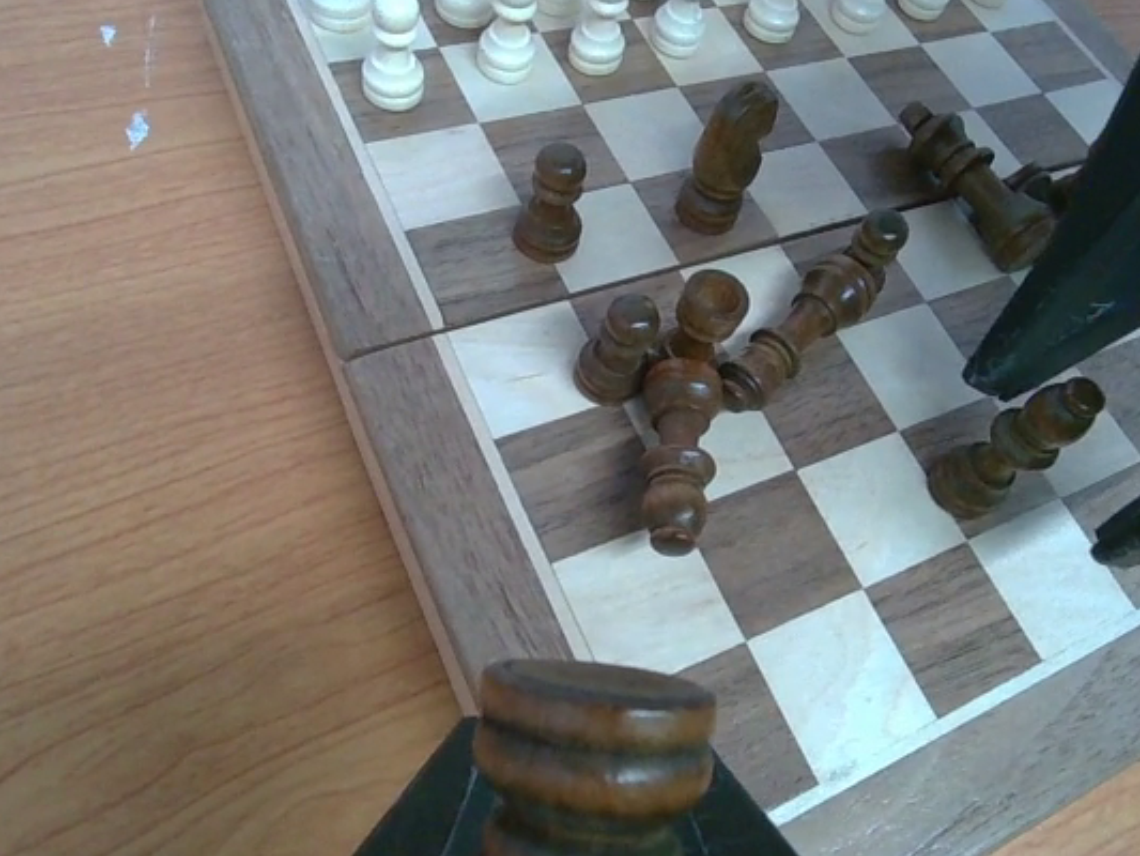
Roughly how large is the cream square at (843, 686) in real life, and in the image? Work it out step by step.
Actual span ≈ 3.0 cm
Edges: (804, 615), (880, 754)
Span in the image = √((880 - 804)² + (754 - 615)²) = 158 px
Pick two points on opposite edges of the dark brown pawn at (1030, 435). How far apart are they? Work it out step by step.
Actual span ≈ 4.2 cm
Edges: (937, 504), (1095, 388)
Span in the image = √((1095 - 937)² + (504 - 388)²) = 196 px
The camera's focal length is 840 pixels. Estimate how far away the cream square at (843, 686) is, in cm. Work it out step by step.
Distance from the camera = focal length × actual span / span in the image = 840 × 3.0 / 158 = 15.9 cm
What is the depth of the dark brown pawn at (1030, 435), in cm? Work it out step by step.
Distance from the camera = focal length × actual span / span in the image = 840 × 4.2 / 196 = 18.0 cm
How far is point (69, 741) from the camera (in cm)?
16.2
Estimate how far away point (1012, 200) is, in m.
0.221
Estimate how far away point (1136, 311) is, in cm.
17.5
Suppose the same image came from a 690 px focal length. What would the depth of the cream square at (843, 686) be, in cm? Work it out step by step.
Distance from the camera = focal length × actual span / span in the image = 690 × 3.0 / 158 = 13.1 cm
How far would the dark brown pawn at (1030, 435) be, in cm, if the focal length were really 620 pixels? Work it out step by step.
Distance from the camera = focal length × actual span / span in the image = 620 × 4.2 / 196 = 13.3 cm
